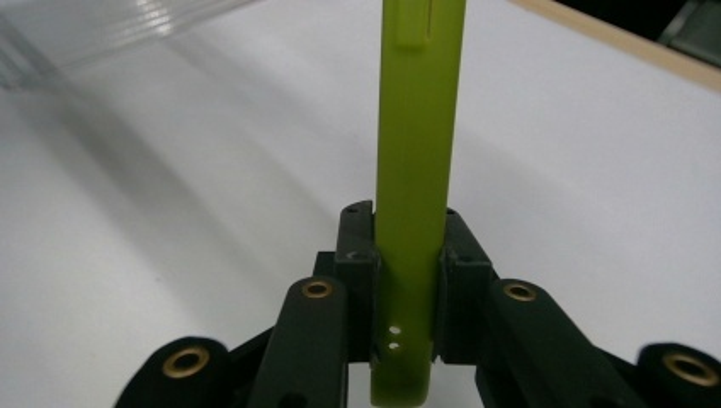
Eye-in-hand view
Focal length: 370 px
- What distance is the spot at pixel (126, 179) from the camera at?
A. 2.8 cm B. 9.8 cm C. 18.4 cm D. 5.2 cm
- C. 18.4 cm
- What distance is the spot at pixel (672, 267) from the camera at?
A. 18.3 cm B. 32.5 cm C. 57.8 cm D. 10.3 cm
- A. 18.3 cm
- What distance is the spot at pixel (386, 97) from the camera at?
A. 12.1 cm B. 20.6 cm C. 7.1 cm D. 4.2 cm
- C. 7.1 cm
- What distance is the spot at pixel (560, 36) from the camera at?
A. 66.4 cm B. 31.5 cm C. 15.0 cm
- B. 31.5 cm
- What distance is the spot at pixel (363, 330) from the camera at?
A. 12.5 cm B. 20.3 cm C. 7.7 cm D. 32.9 cm
- C. 7.7 cm
- What distance is the spot at pixel (470, 269) from the camera at?
A. 10.3 cm B. 7.3 cm
- B. 7.3 cm
